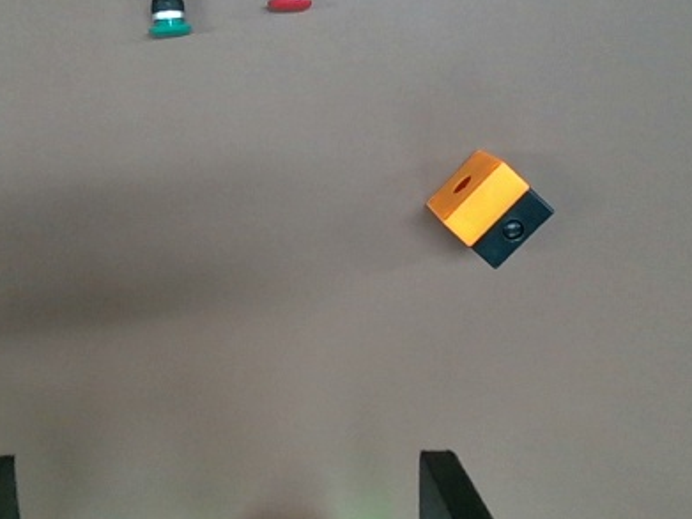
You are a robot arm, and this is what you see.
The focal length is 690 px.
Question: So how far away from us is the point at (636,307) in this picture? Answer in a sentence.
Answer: Looking through the camera, the point at (636,307) is about 725 mm away.

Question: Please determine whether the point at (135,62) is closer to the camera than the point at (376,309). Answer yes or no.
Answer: Yes.

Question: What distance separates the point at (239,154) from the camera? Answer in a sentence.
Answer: Looking through the camera, the point at (239,154) is about 637 mm away.

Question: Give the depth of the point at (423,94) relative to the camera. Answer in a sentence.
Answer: The point at (423,94) sits 638 mm from the camera.

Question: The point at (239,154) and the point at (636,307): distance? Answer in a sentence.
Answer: The real-world distance between the point at (239,154) and the point at (636,307) is approximately 424 mm.

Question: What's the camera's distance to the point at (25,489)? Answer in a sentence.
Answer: Looking through the camera, the point at (25,489) is about 724 mm away.

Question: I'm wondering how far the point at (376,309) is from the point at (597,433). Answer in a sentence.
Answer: The direct distance between the point at (597,433) and the point at (376,309) works out to 276 mm.

